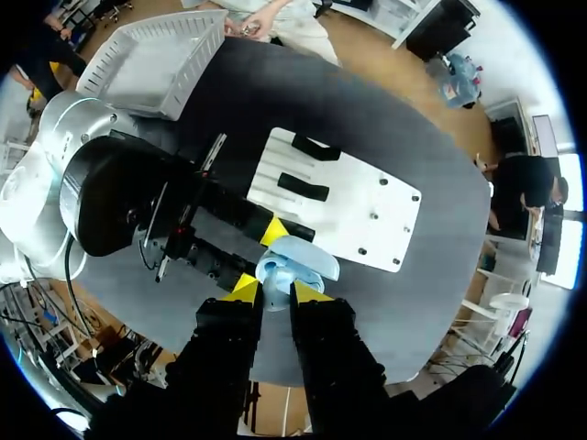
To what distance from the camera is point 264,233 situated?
0.417ft

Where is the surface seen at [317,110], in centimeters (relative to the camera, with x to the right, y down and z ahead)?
(5.8, -17.2, 28.8)

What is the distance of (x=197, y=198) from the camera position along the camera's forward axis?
12.0 centimetres

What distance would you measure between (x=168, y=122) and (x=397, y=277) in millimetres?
509

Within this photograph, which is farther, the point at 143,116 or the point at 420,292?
the point at 420,292

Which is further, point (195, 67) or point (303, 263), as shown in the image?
point (195, 67)

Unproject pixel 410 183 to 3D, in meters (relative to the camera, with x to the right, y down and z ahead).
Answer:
(0.240, -0.057, 0.307)

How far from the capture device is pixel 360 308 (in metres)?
0.311

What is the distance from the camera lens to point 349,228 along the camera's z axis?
0.294 metres

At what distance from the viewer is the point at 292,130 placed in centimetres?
28.6

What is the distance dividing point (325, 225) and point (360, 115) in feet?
0.683

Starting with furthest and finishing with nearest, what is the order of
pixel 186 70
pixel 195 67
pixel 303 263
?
1. pixel 195 67
2. pixel 186 70
3. pixel 303 263

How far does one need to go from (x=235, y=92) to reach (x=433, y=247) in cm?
49.1

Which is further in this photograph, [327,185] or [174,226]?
[327,185]

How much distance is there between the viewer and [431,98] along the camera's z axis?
3.558 ft

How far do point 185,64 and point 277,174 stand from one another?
0.751ft

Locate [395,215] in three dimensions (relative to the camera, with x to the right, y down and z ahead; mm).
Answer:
(197, 3, 300)

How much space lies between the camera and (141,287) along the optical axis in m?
0.277

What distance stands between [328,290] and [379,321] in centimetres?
15.1

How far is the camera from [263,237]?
0.418ft

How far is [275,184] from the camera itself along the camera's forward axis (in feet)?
0.921

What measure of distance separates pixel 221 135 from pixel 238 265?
3.76 inches

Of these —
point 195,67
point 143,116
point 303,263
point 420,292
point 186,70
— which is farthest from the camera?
point 420,292
